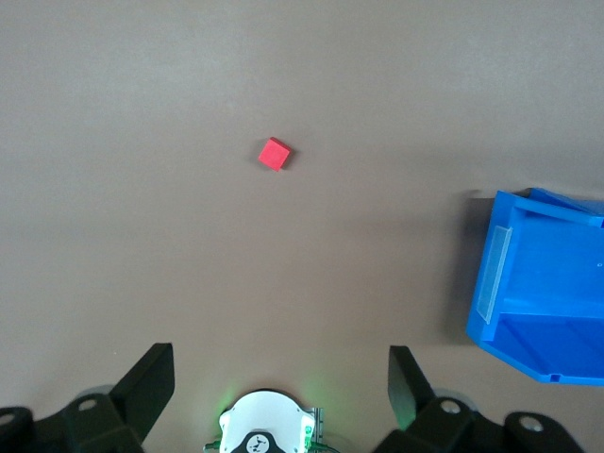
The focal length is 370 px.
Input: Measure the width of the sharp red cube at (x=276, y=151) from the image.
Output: 0.033 m
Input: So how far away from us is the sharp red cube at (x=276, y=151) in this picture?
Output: 0.521 m
